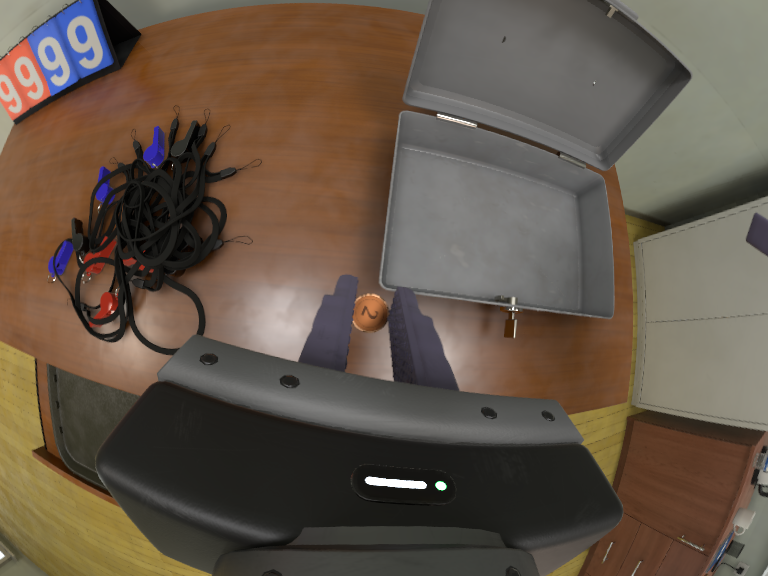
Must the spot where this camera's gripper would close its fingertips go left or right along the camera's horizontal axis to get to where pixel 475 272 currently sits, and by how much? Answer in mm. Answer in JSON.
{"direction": "right", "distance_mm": 96}

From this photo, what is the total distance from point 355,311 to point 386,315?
20mm

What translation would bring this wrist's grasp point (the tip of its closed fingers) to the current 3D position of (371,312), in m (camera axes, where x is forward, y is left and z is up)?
(0.002, 0.001, -0.008)

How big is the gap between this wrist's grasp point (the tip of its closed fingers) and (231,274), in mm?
156

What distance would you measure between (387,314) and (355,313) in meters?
0.02

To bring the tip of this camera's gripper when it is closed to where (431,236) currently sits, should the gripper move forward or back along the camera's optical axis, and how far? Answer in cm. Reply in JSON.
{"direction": "forward", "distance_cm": 9.9}

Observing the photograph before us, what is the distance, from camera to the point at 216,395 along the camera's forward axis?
54 millimetres

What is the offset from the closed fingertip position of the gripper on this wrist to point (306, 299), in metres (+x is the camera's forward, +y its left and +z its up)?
(0.081, 0.063, -0.004)

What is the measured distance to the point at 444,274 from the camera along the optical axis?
28.2cm

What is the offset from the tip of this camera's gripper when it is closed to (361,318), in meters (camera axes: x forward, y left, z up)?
(0.001, 0.007, -0.012)

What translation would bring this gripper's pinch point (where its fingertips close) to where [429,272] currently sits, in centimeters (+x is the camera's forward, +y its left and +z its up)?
(9.5, -4.9, 2.1)

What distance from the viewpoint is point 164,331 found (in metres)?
0.24

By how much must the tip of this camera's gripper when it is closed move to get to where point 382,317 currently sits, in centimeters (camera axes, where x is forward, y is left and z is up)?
(0.3, -0.6, -1.2)

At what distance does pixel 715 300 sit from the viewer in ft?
2.40

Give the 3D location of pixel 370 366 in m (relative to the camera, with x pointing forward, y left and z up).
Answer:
(0.267, 0.012, -0.071)

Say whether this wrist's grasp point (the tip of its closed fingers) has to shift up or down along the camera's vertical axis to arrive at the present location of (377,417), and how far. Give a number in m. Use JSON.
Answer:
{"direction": "down", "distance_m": 0.021}

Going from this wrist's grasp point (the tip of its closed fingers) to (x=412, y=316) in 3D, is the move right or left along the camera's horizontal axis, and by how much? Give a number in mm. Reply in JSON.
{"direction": "right", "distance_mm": 20}

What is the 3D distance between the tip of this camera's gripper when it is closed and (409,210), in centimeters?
13.2

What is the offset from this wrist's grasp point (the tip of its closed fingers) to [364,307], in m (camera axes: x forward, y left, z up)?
(0.002, 0.006, -0.005)

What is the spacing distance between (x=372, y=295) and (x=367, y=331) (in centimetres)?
2.3
